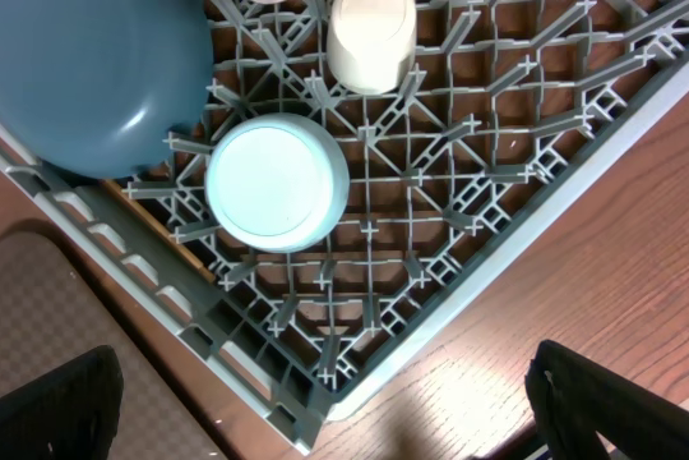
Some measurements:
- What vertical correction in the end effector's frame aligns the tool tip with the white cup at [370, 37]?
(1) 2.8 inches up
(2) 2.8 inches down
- (1) 2.8 inches up
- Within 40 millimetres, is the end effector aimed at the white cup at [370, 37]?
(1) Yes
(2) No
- (2) No
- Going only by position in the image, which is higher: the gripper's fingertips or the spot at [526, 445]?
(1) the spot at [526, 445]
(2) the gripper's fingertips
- (2) the gripper's fingertips
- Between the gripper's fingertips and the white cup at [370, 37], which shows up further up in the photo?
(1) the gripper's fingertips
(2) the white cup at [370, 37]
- (2) the white cup at [370, 37]
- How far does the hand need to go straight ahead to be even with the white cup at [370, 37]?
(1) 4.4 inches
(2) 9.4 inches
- (2) 9.4 inches
